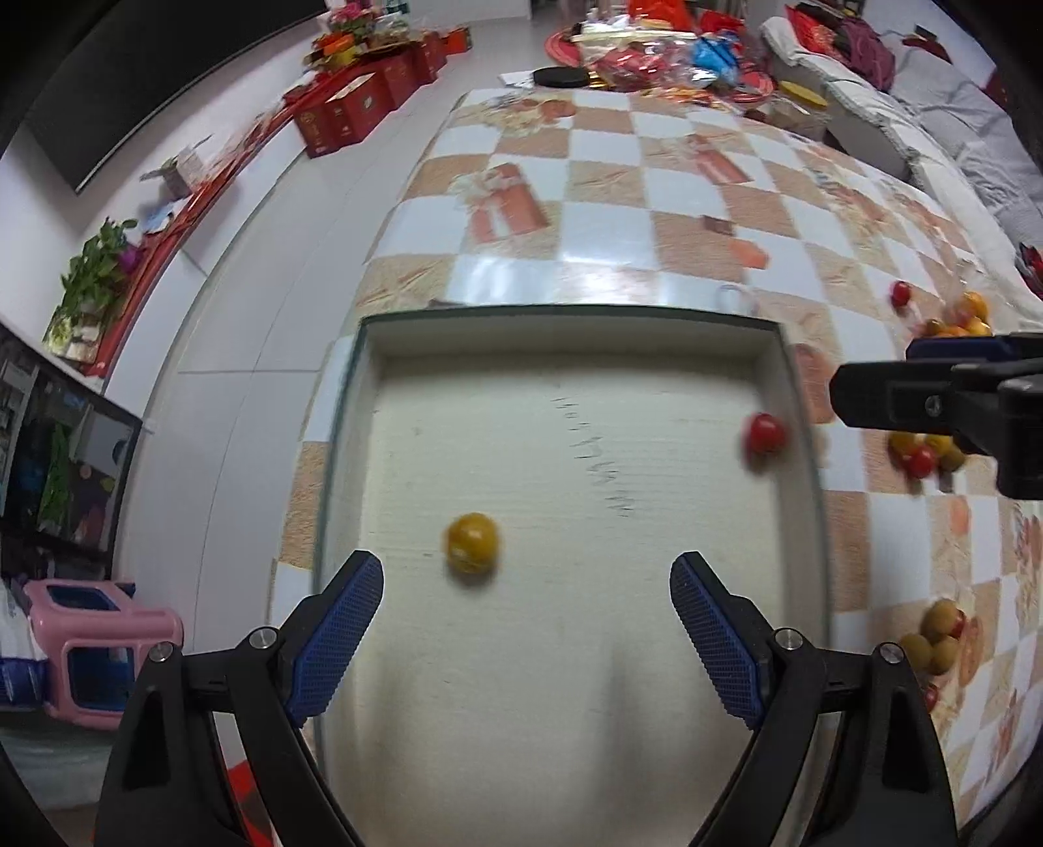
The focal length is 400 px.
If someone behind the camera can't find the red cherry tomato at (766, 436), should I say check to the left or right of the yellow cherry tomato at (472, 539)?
right
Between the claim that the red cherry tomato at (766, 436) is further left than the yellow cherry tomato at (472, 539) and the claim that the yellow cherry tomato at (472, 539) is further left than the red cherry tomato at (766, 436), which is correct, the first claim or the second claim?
the second claim
